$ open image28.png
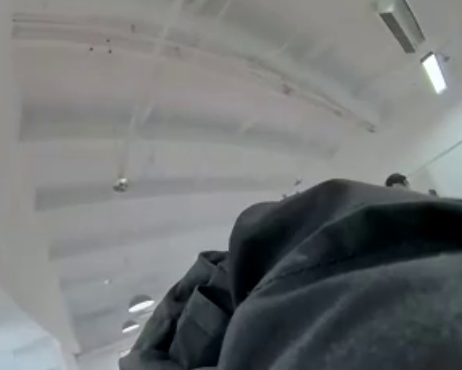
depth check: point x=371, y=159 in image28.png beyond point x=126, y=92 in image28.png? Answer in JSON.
{"answer": true}
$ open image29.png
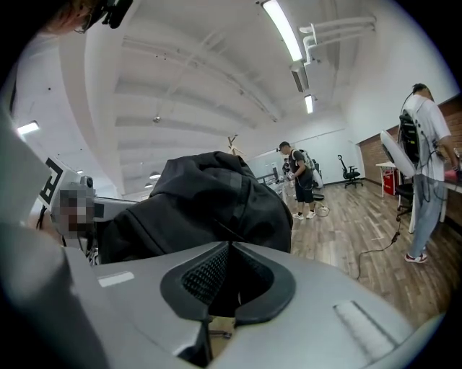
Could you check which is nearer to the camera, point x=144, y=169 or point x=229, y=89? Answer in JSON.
{"answer": "point x=229, y=89"}
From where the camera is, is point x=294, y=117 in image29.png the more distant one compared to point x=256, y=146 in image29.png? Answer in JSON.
{"answer": false}
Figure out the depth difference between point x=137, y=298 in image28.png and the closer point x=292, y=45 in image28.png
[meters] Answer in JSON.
{"answer_m": 2.04}
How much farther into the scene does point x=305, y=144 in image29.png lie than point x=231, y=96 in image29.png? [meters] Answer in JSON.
{"answer_m": 1.34}
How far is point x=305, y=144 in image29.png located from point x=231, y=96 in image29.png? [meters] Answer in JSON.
{"answer_m": 3.62}
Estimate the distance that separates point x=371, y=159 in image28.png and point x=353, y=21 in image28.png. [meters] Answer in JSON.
{"answer_m": 3.22}
